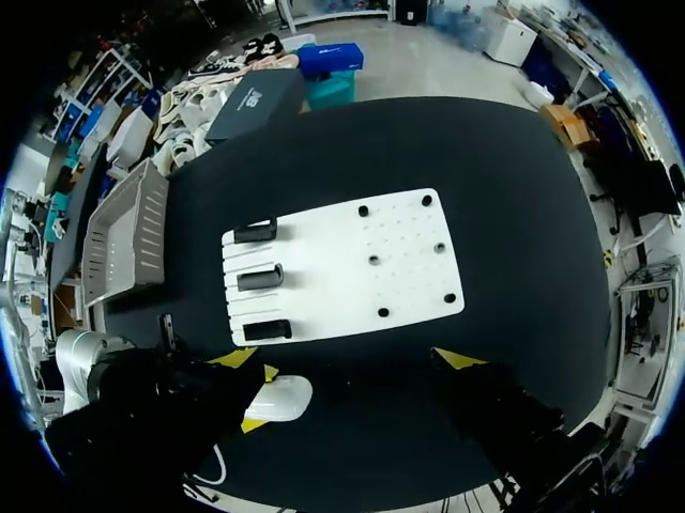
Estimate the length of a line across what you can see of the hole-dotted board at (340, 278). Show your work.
Physical size ≈ 15.7 cm
Opposite edges: (327, 206), (351, 333)
Size in pixels = √((351 - 327)² + (333 - 206)²) = 129 px
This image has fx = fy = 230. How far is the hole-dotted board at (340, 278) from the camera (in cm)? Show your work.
Depth = focal length × physical size / size in pixels = 230 × 15.7 / 129 = 28.0 cm
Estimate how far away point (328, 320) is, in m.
0.26
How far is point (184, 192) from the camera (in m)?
0.32
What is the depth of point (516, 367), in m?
0.23
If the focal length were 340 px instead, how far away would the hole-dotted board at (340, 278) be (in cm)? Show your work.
Depth = focal length × physical size / size in pixels = 340 × 15.7 / 129 = 41.4 cm
